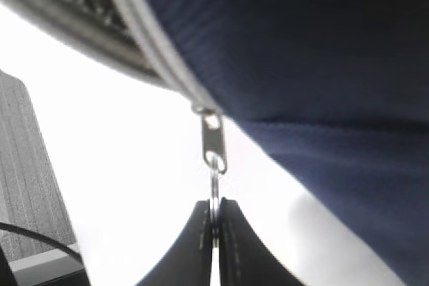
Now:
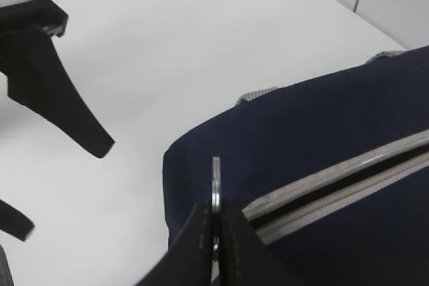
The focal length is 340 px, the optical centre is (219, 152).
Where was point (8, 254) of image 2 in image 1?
[35, 93]
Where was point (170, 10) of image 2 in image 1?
out of view
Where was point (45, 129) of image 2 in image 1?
out of view
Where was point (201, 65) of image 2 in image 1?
out of view
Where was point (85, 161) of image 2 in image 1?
out of view
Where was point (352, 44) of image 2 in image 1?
out of view
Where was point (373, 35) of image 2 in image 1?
out of view
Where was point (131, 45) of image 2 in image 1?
out of view
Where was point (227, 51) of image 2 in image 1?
out of view
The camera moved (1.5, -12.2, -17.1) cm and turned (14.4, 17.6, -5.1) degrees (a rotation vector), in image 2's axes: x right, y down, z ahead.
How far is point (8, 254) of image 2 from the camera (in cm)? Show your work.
Same point in image 1: (35, 93)
Lens distortion: small
Without the rotation = (35, 93) rotated by (-14.4, -17.6, 5.1) degrees = (-123, 150)
Disparity in x = -123 − 8 = -131 px
Pixels from centre = -123 − 219 = -342 px
Depth = (focal length × move right − pixels from centre × move ahead) / disparity = (340 × 1.5 − (-342) × (-17.1)) / (-131) = (510 − 5848.2) / (-131) = -5338.2 / (-131) = 40.7 cm
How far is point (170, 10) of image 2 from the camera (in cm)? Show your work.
Same point in image 1: out of view, so can't triangulate
Depth by eye ≈ 61.3 cm
